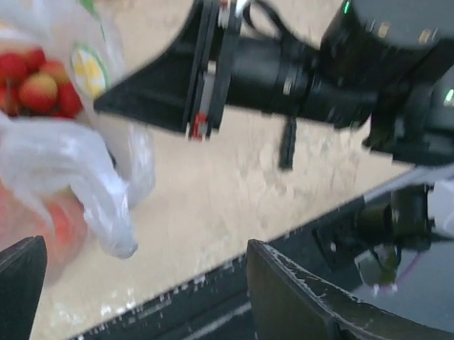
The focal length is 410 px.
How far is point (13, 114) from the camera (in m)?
0.434
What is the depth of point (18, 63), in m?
0.414
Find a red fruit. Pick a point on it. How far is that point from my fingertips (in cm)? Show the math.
Where the fingertips would meet: pixel (144, 246), depth ≈ 14.8 cm
Red fruit: pixel (37, 90), depth ≈ 42.0 cm
Forward = object depth - fingertip depth = 42.0 - 14.8 = 27.2 cm
Right of the fingertips ≈ -12.4 cm
Down from the fingertips ≈ -11.6 cm
Distance = √(forward² + right² + down²) = √(27.2² + (-12.4)² + (-11.6)²) = 32.1 cm
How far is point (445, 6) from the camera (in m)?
0.220
